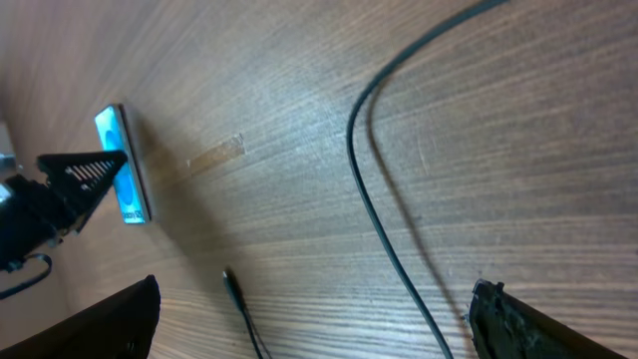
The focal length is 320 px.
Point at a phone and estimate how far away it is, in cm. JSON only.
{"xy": [110, 119], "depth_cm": 38.2}
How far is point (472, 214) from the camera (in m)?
0.163
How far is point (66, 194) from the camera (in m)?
0.304
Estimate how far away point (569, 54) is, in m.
0.127
